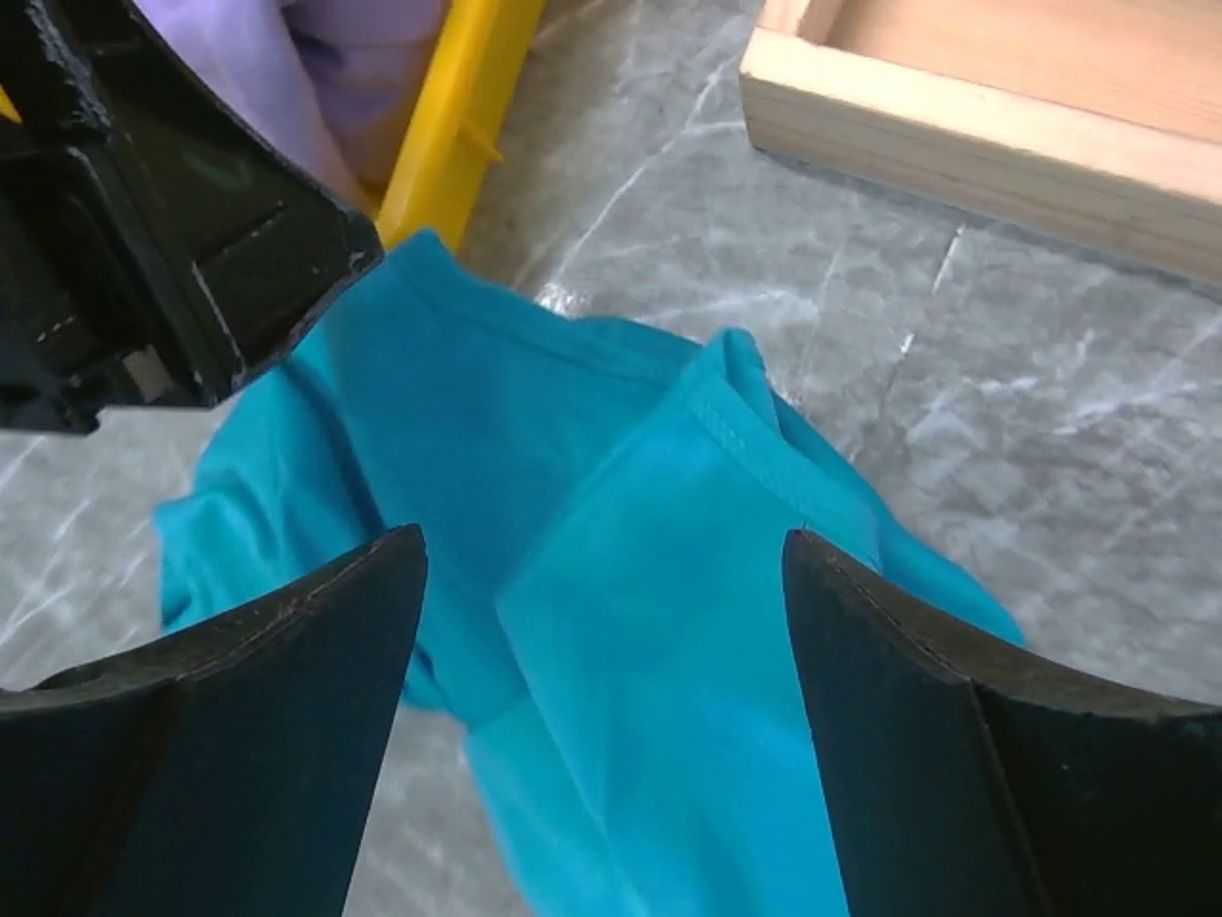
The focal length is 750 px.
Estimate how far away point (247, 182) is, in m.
0.163
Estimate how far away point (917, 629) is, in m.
0.092
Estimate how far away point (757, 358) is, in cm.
23.1
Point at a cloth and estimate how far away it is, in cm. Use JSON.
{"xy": [604, 476], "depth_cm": 22.5}
